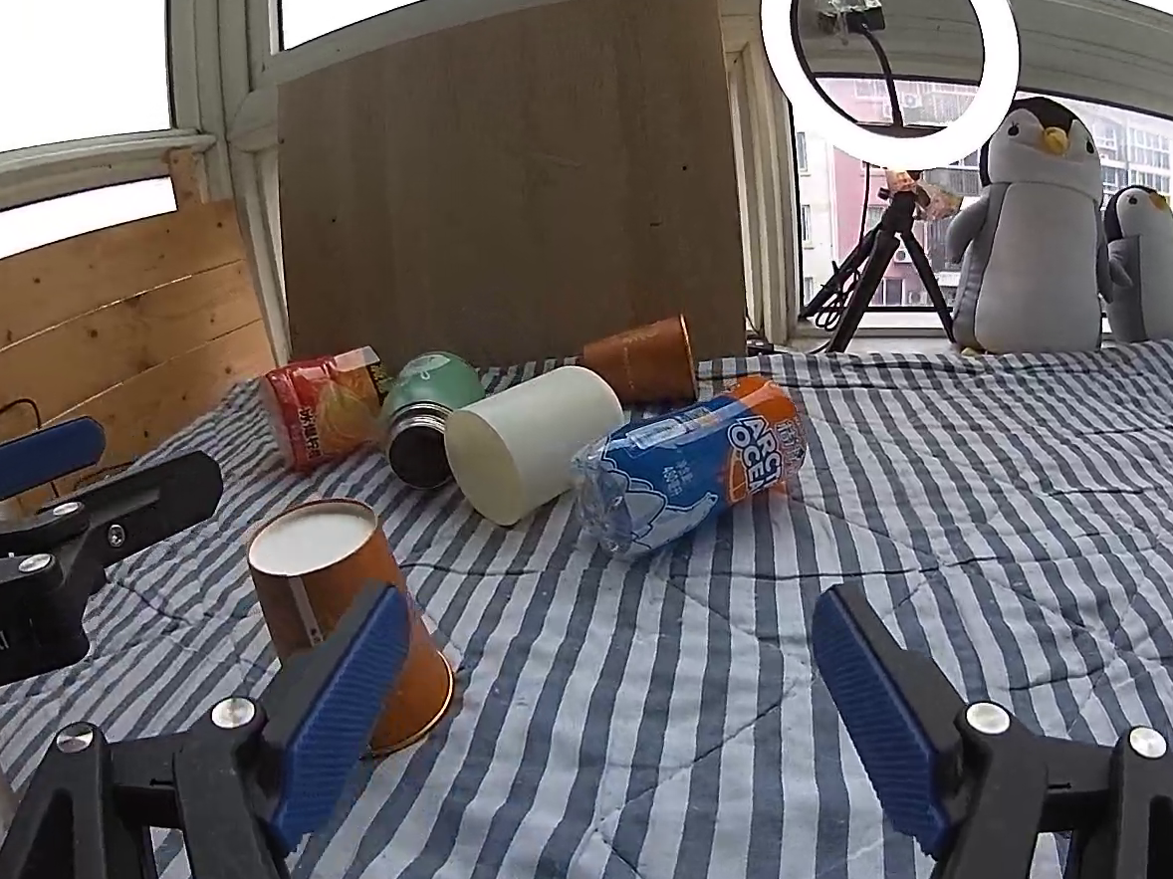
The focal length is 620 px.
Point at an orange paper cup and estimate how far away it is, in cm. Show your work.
Pixel: (646, 364)
Opposite edges: (631, 329), (647, 401)
Size in the image = √((647 − 631)² + (401 − 329)²) = 74 px
True size ≈ 5.9 cm
Depth = focal length × true size ÷ size in the image = 620 × 5.9 ÷ 74 = 49.4 cm
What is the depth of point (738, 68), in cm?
55.7
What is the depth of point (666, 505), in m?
0.29
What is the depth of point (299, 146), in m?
0.64
